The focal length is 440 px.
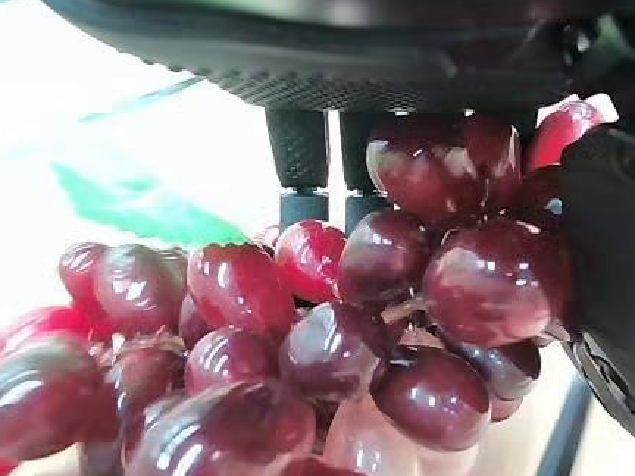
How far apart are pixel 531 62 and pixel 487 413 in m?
0.061

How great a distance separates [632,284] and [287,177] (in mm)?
95

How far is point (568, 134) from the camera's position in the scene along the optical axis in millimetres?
87

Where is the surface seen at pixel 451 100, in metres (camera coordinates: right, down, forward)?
(0.024, -0.024, 0.076)

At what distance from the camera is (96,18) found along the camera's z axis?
62 mm

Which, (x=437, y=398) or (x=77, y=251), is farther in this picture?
(x=77, y=251)

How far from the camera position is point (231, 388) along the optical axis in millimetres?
69

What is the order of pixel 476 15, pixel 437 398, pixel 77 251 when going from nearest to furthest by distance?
pixel 476 15, pixel 437 398, pixel 77 251

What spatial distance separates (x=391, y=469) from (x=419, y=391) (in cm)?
1.4

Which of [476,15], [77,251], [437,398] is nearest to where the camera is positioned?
[476,15]

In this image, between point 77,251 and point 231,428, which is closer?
point 231,428

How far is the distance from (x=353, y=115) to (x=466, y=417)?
0.228 ft

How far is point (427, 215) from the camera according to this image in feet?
0.273

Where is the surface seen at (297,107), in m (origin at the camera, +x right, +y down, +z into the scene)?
(-0.004, -0.029, 0.103)

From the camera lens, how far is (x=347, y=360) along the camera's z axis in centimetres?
7.6

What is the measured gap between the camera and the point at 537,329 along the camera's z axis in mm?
67

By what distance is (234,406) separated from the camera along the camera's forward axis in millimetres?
66

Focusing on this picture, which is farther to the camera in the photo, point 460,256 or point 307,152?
point 307,152

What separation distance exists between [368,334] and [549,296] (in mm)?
32

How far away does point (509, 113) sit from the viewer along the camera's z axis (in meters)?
0.087

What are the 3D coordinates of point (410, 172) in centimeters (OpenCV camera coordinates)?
(1.8, -1.3, 8.3)

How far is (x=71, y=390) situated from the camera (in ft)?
0.269

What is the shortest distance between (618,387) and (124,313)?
0.095 metres
